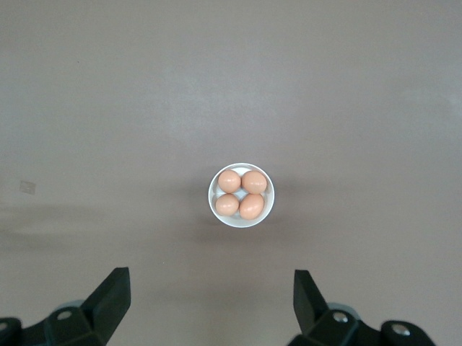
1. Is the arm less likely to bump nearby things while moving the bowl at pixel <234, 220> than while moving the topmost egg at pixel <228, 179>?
no
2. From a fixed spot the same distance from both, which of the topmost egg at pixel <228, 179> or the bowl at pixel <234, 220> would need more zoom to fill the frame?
the topmost egg
